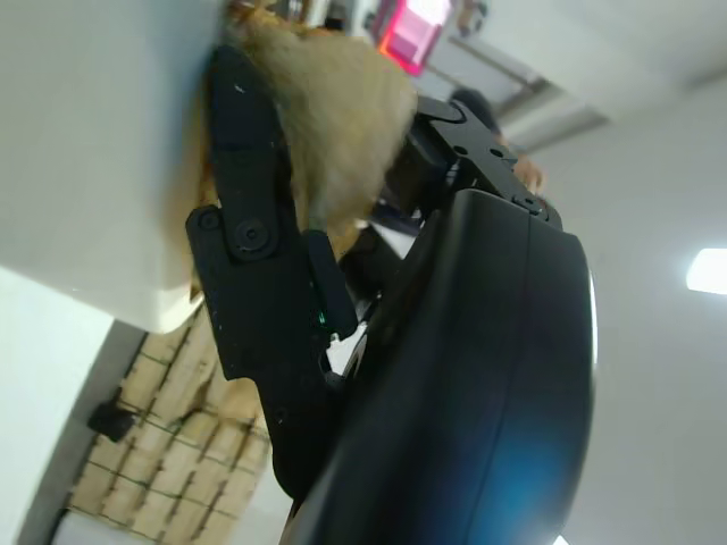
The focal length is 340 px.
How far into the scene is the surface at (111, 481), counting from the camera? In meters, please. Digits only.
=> 3.191
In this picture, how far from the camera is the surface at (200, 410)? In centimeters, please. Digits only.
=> 332.1
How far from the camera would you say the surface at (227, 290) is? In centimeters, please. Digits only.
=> 7.6
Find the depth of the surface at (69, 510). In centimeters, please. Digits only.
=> 323.4
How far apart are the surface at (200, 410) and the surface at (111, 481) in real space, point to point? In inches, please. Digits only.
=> 40.8
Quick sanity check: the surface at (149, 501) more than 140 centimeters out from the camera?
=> yes
